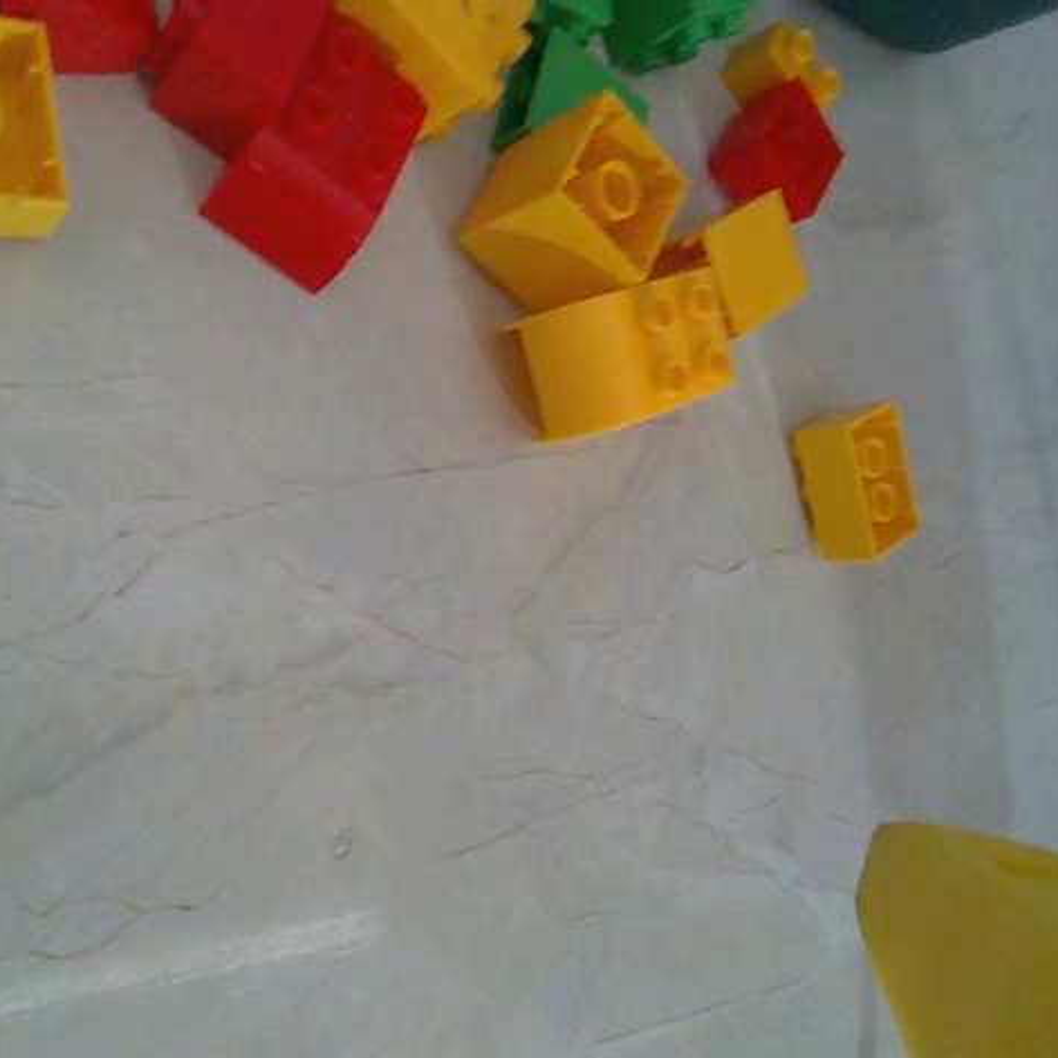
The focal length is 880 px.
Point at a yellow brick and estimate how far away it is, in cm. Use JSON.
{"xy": [574, 207], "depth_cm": 19.3}
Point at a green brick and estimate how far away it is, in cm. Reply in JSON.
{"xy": [554, 77], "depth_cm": 22.7}
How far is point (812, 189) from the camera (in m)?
0.274
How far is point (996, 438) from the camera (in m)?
0.388
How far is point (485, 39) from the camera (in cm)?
19.4
